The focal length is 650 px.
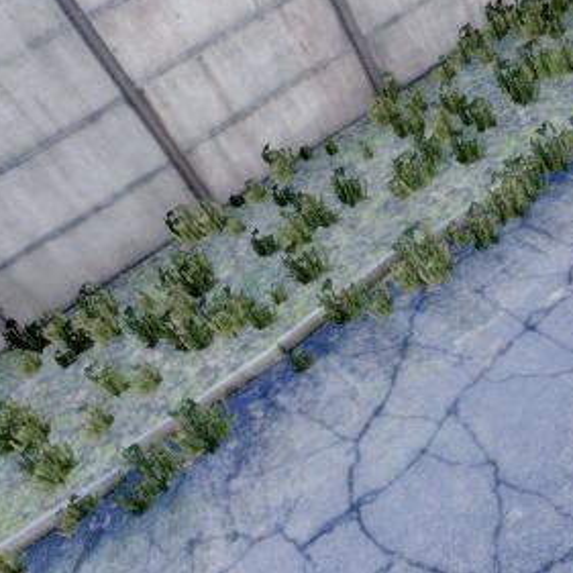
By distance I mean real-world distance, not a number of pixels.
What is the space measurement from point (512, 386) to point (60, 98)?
6.28 meters

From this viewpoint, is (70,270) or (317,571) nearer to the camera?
(317,571)

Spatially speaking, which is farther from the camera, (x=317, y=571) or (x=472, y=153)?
(x=472, y=153)

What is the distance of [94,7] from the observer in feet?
25.6

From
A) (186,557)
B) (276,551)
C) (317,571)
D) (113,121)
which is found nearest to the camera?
(317,571)

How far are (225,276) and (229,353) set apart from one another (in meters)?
1.46

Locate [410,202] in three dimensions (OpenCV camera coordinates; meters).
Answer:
(1.35, -0.90, 6.77)

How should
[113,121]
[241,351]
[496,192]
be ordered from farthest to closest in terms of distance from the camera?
[113,121] > [241,351] > [496,192]

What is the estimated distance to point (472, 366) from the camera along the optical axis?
459cm

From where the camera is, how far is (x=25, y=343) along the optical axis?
334 inches

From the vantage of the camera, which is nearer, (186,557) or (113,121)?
(186,557)

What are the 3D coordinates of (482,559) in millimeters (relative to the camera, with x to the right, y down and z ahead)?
(1090, 1487, 3517)

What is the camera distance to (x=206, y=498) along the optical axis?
5.07m

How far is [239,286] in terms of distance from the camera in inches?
287

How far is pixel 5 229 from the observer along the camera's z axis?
8.48 meters

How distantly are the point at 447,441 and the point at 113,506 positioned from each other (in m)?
2.82

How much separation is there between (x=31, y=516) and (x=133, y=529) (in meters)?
1.27

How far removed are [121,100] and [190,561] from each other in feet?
18.4

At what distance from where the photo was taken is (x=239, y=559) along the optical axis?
4.47 m

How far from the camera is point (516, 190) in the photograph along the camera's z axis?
5451 mm

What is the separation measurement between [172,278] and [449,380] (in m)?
4.32

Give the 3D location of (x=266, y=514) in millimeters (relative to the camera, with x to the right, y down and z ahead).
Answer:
(-89, 1536, 4634)

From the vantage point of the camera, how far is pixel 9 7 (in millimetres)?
7578
